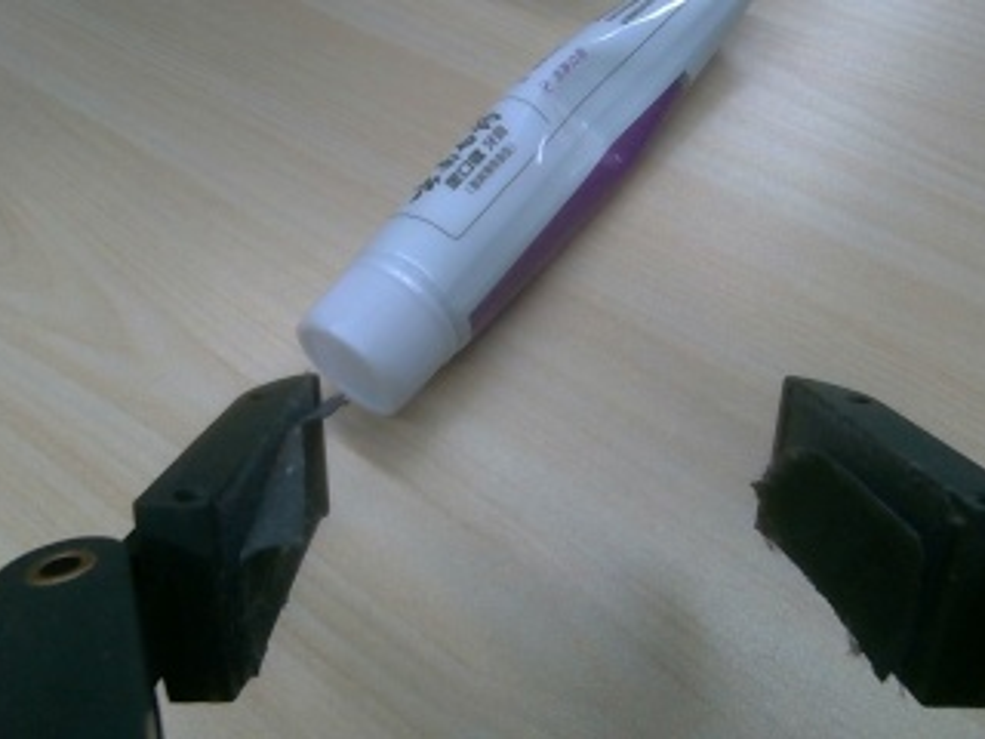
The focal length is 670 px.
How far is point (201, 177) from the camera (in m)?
0.185
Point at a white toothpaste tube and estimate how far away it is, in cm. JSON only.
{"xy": [512, 192], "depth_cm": 14.5}
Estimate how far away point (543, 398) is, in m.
0.150
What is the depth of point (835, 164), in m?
0.189
